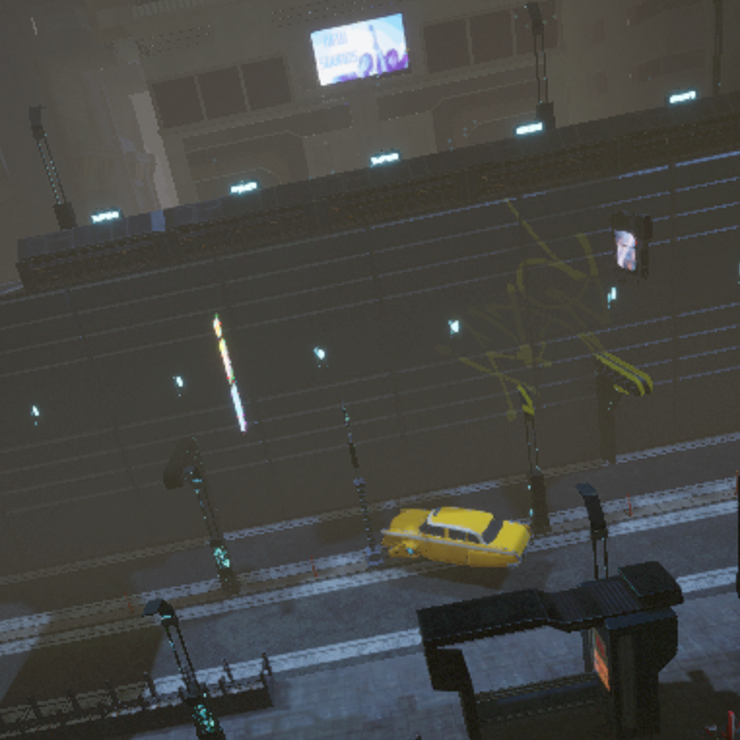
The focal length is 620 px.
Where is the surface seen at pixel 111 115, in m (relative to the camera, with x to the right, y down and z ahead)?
(-20.40, -19.92, 49.11)

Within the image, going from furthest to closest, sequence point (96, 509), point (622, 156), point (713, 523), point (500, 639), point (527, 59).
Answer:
point (527, 59) → point (96, 509) → point (622, 156) → point (713, 523) → point (500, 639)

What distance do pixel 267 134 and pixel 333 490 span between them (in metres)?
22.0

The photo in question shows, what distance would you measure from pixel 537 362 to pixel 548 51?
832 inches

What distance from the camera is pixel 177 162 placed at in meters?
37.2

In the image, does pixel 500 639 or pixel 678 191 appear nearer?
pixel 500 639

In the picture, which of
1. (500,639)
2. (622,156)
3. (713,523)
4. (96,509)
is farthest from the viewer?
(96,509)

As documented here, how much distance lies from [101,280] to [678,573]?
23.4m

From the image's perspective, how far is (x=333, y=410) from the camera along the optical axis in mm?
26448

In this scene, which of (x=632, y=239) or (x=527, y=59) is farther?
(x=527, y=59)

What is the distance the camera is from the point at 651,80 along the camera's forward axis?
35758mm

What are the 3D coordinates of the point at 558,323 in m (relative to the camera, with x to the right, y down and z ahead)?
(7.84, -1.89, 26.47)

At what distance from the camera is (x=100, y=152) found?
4184cm

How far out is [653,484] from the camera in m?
25.5

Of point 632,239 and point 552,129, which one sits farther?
point 552,129

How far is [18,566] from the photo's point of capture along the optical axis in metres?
27.5

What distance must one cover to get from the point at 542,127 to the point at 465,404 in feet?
38.7

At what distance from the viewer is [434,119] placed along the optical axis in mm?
37924

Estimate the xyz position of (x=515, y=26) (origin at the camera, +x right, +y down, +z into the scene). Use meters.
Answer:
(8.31, -19.69, 37.12)

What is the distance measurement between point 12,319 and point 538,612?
2197 cm

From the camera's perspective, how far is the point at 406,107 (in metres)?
37.7

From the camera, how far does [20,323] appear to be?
24.4 metres

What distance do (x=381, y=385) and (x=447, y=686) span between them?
13.8m
